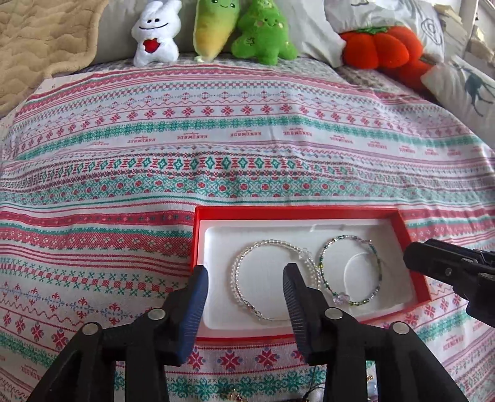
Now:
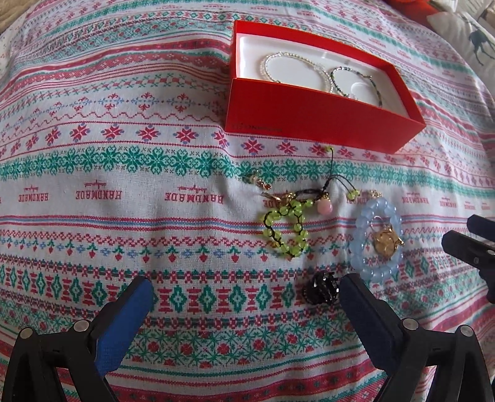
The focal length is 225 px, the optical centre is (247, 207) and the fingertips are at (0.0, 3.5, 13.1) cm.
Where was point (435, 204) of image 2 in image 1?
[438, 352]
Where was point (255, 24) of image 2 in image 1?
[224, 208]
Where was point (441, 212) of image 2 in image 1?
[443, 356]
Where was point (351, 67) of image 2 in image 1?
[347, 233]
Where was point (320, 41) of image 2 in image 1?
[309, 212]
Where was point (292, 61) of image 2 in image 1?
[272, 250]
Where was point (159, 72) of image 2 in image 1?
[124, 271]
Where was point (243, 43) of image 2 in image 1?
[210, 237]
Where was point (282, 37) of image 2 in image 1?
[260, 217]
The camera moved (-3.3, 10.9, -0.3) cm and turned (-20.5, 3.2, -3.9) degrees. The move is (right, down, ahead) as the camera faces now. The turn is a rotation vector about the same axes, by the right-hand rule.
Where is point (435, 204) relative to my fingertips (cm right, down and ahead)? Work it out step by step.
Match in image 1: (438, 352)
Lens distortion: too large to triangulate
Estimated depth ≈ 19.2 cm
Right of the camera ≈ 21.7 cm
Down from the camera ≈ -0.3 cm
Offset = (right, down, depth) − fingertips = (21.7, -0.3, 19.2) − (0.0, 3.5, 13.1) = (21.7, -3.8, 6.1) cm
Would closing now pinch that exact spot? no
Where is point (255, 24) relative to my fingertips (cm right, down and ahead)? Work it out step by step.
Match in image 1: (224, 208)
Lens distortion: too large to triangulate
Estimated depth ≈ 15.5 cm
Right of the camera ≈ 0.7 cm
Down from the camera ≈ -16.6 cm
Offset = (right, down, depth) − fingertips = (0.7, -16.6, 15.5) − (0.0, 3.5, 13.1) = (0.7, -20.1, 2.4) cm
Would closing now pinch that exact spot? no
